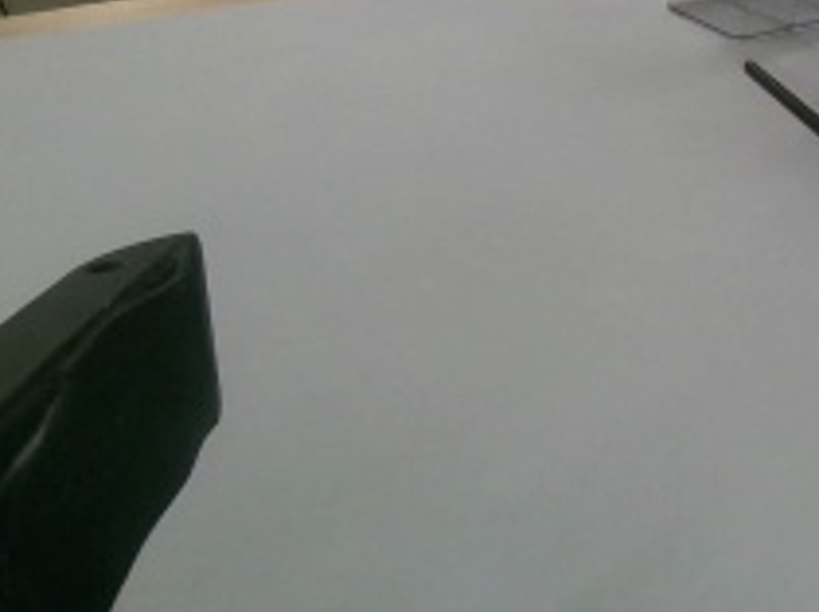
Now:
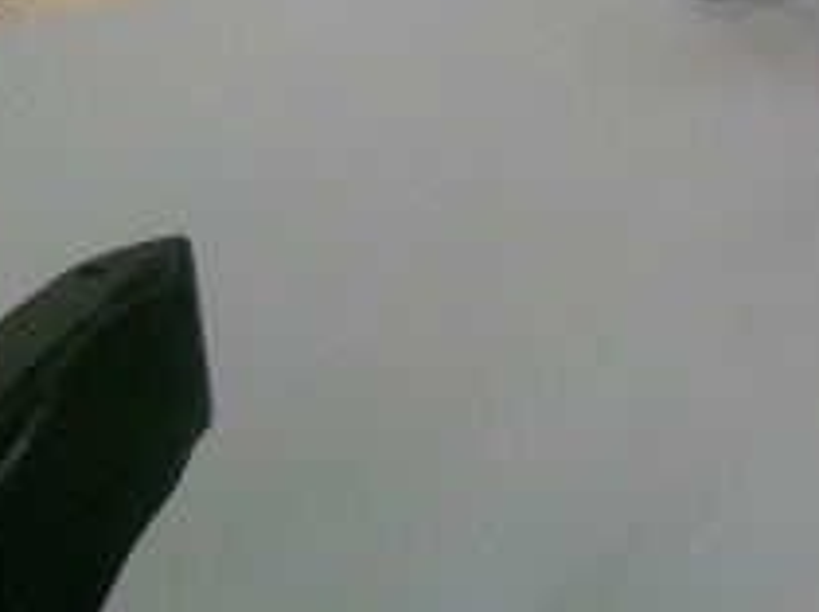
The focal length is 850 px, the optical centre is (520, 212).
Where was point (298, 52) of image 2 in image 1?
[328, 76]
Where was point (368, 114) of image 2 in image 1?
[395, 140]
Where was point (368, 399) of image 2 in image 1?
[386, 423]
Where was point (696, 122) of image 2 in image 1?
[723, 161]
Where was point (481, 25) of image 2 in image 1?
[510, 57]
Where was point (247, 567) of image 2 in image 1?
[257, 588]
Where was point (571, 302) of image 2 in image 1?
[593, 334]
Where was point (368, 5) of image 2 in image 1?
[399, 34]
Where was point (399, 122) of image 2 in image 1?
[426, 149]
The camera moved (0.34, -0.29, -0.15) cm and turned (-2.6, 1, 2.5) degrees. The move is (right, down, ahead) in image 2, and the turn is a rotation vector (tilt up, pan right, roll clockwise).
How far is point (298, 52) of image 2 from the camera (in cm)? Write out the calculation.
Match in image 1: (328, 76)
Lens distortion: small
Corrected for the turn = (328, 76) rotated by (2.6, -1, -2.5) degrees = (304, 44)
Disparity in y = 44 - 52 = -8 px, too small to triangulate
Depth by eye ≈ 37.2 cm
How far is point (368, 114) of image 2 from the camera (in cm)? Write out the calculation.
Match in image 1: (395, 140)
Lens distortion: small
Corrected for the turn = (395, 140) rotated by (2.6, -1, -2.5) degrees = (375, 107)
Disparity in x = 375 - 368 = 7 px, too small to triangulate
Depth by eye ≈ 33.2 cm
